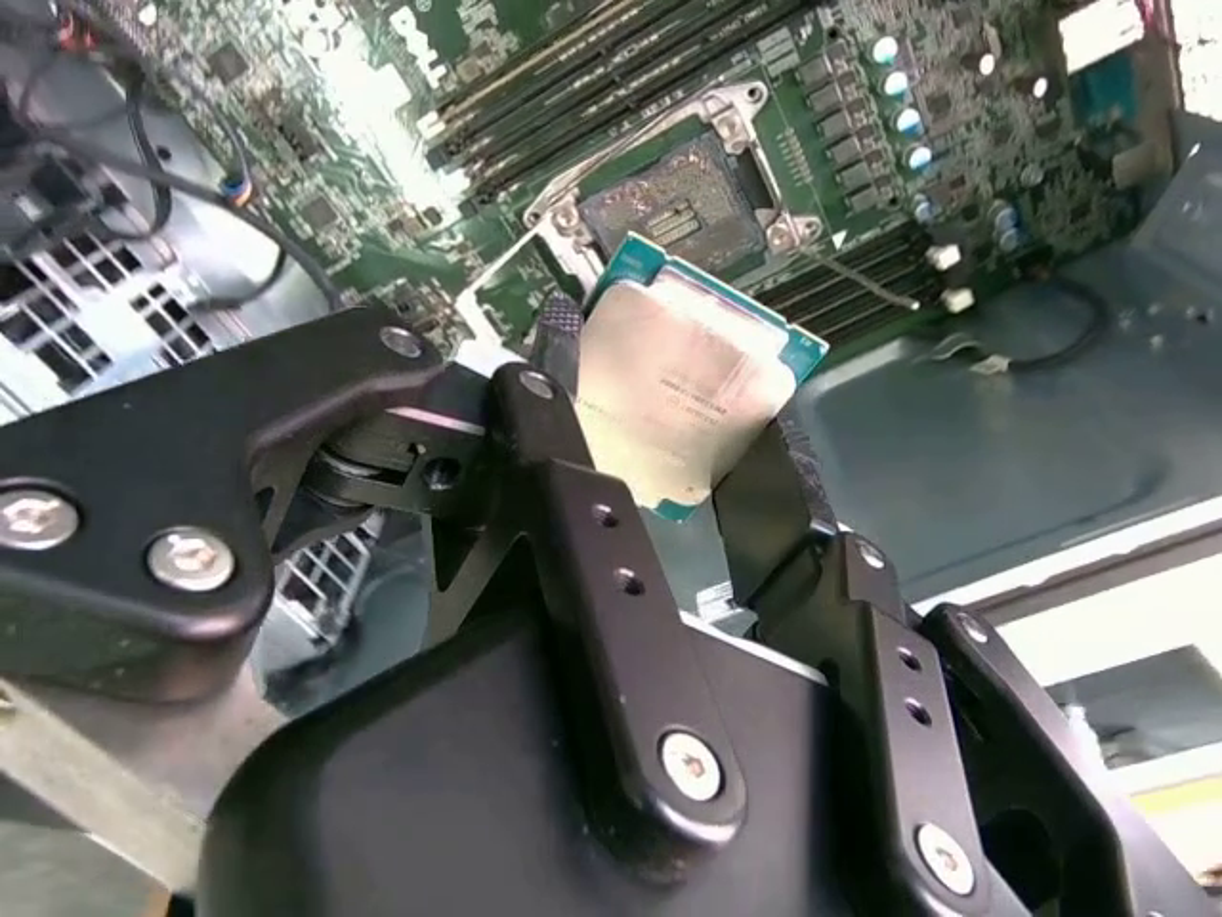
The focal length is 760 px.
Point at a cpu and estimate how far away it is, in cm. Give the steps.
Position in the image: (676, 390)
Edges: (581, 334), (755, 436)
Span in the image = √((755 - 581)² + (436 - 334)²) = 202 px
Actual span ≈ 4.0 cm
Distance = focal length × actual span / span in the image = 760 × 4.0 / 202 = 15.0 cm
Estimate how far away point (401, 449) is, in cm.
10.2
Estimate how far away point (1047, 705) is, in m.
0.100
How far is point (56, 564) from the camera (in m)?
0.057
